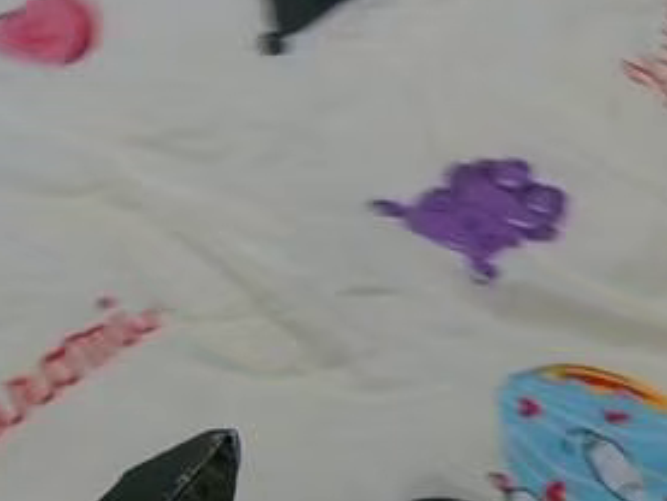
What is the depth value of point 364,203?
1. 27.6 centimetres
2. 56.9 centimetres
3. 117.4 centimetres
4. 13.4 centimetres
2.
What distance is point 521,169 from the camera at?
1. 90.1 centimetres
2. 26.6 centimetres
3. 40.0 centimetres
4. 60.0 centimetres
4.
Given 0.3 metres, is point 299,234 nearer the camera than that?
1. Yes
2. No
2.
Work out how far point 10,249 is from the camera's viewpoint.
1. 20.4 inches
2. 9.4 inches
1.
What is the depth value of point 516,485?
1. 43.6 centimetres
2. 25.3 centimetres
1.
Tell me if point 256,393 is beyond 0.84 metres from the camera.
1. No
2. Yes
1.
